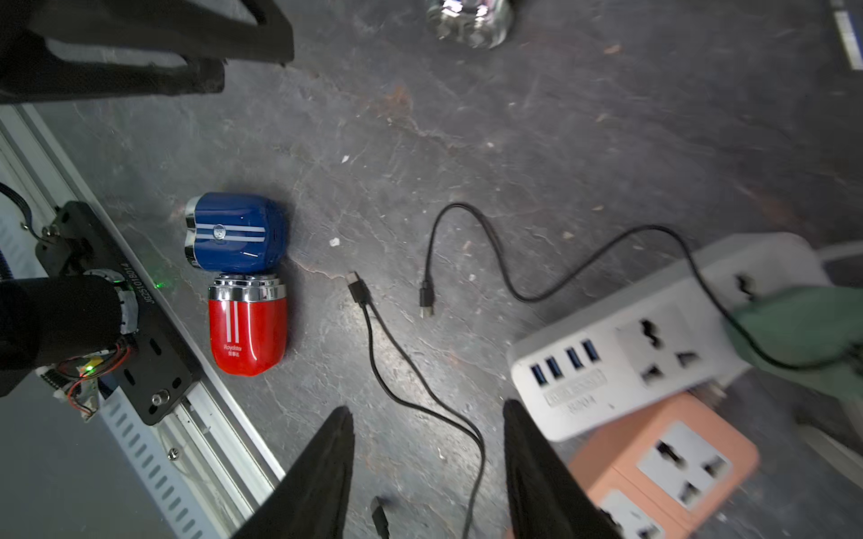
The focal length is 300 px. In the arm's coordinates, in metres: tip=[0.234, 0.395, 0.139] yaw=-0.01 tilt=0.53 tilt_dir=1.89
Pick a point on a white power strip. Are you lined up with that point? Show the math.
White power strip: pixel (654, 336)
Where the gripper would land: (457, 344)
Offset right in the image: about 0.109 m
Offset up in the image: about 0.016 m
Image right, in the arm's axes = (cos(yaw), sin(yaw)) = (cos(-0.01), sin(-0.01)) = (1.000, -0.010)
Image up, in the arm's axes = (-sin(yaw), cos(yaw)) = (0.010, 1.000)
Move = offset right * image right + offset up * image up = 0.109 * (1.000, -0.010) + 0.016 * (0.010, 1.000) = (0.109, 0.015) m
Goal = tip + move = (0.234, 0.395) + (0.109, 0.015) = (0.343, 0.410) m
Length of the move = sqrt(0.109^2 + 0.015^2) = 0.110 m
Lined up (within 0.02 m)? 0.110 >= 0.02, so no
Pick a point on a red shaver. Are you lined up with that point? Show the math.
Red shaver: pixel (247, 336)
Where the gripper would land: (457, 344)
Offset right in the image: about -0.145 m
Offset up in the image: about 0.005 m
Image right, in the arm's axes = (cos(yaw), sin(yaw)) = (cos(-0.01), sin(-0.01)) = (1.000, -0.010)
Image up, in the arm's axes = (-sin(yaw), cos(yaw)) = (0.010, 1.000)
Move = offset right * image right + offset up * image up = -0.145 * (1.000, -0.010) + 0.005 * (0.010, 1.000) = (-0.145, 0.006) m
Goal = tip + move = (0.234, 0.395) + (-0.145, 0.006) = (0.089, 0.401) m
Length of the move = sqrt((-0.145)^2 + 0.006^2) = 0.145 m
Lined up (within 0.02 m)? 0.145 >= 0.02, so no
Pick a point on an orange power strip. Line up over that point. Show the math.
Orange power strip: pixel (663, 466)
Where the gripper would land: (457, 344)
Offset right in the image: about 0.115 m
Offset up in the image: about -0.050 m
Image right, in the arm's axes = (cos(yaw), sin(yaw)) = (cos(-0.01), sin(-0.01)) = (1.000, -0.010)
Image up, in the arm's axes = (-sin(yaw), cos(yaw)) = (0.010, 1.000)
Move = offset right * image right + offset up * image up = 0.115 * (1.000, -0.010) + (-0.050) * (0.010, 1.000) = (0.115, -0.051) m
Goal = tip + move = (0.234, 0.395) + (0.115, -0.051) = (0.349, 0.344) m
Length of the move = sqrt(0.115^2 + (-0.051)^2) = 0.126 m
Lined up already (within 0.02 m)? 0.126 >= 0.02, so no
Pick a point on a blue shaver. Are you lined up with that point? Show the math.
Blue shaver: pixel (236, 230)
Where the gripper would land: (457, 344)
Offset right in the image: about -0.152 m
Offset up in the image: about 0.073 m
Image right, in the arm's axes = (cos(yaw), sin(yaw)) = (cos(-0.01), sin(-0.01)) = (1.000, -0.010)
Image up, in the arm's axes = (-sin(yaw), cos(yaw)) = (0.010, 1.000)
Move = offset right * image right + offset up * image up = -0.152 * (1.000, -0.010) + 0.073 * (0.010, 1.000) = (-0.151, 0.075) m
Goal = tip + move = (0.234, 0.395) + (-0.151, 0.075) = (0.083, 0.470) m
Length of the move = sqrt((-0.151)^2 + 0.075^2) = 0.169 m
Lined up (within 0.02 m)? 0.169 >= 0.02, so no
